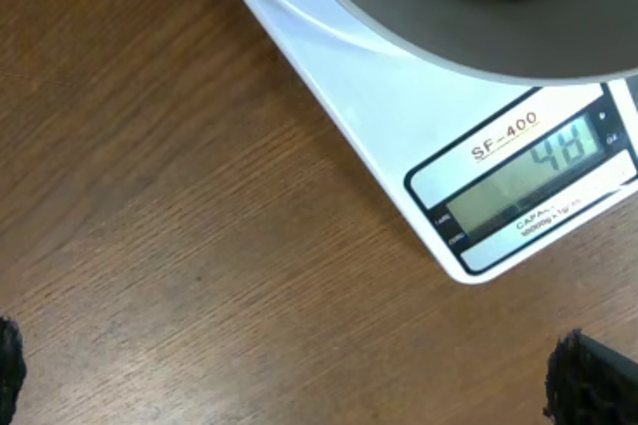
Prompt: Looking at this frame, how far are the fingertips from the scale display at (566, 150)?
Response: roughly 13 centimeters

